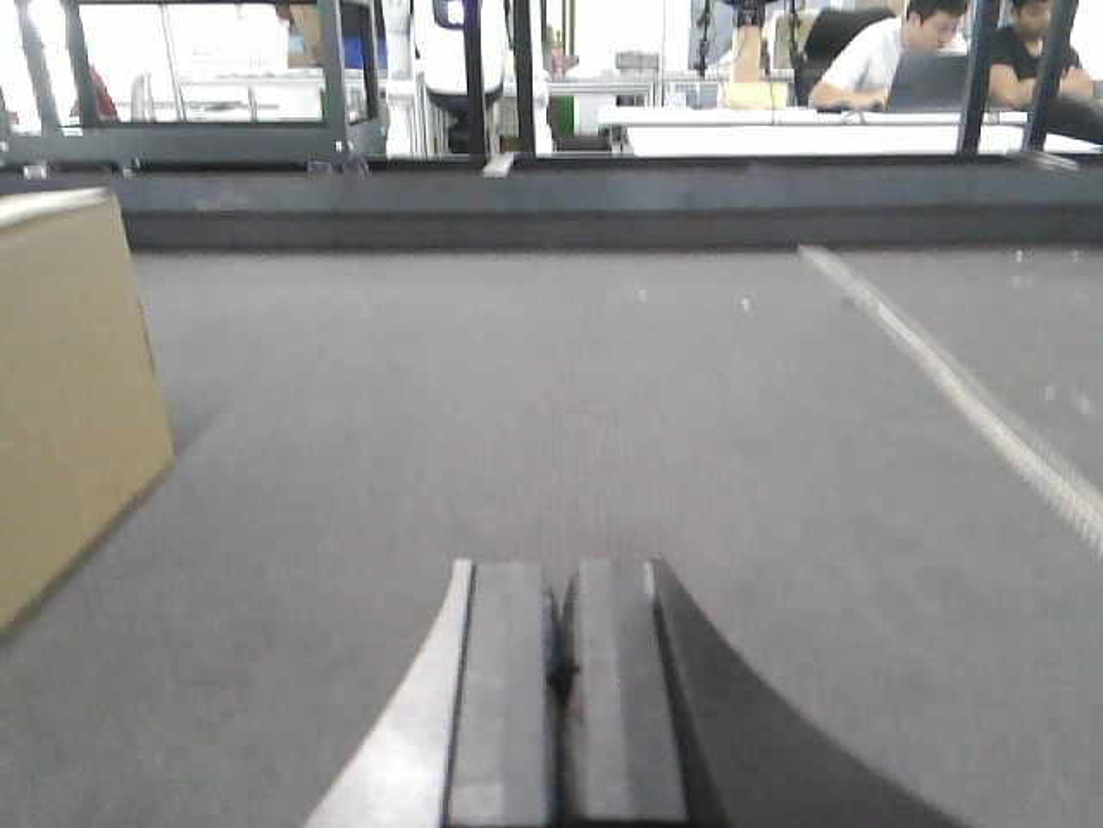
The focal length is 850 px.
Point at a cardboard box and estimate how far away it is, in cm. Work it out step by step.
Position in the image: (87, 444)
Opposite edges: (87, 190), (87, 547)
Span in the image = 547 - 190 = 357 px
Real span ≈ 17.7 cm
Distance from the camera = focal length * real span / span in the image = 850 * 17.7 / 357 = 42.1 cm
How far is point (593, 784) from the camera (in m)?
0.079
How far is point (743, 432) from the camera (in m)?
0.533
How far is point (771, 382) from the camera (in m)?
0.603
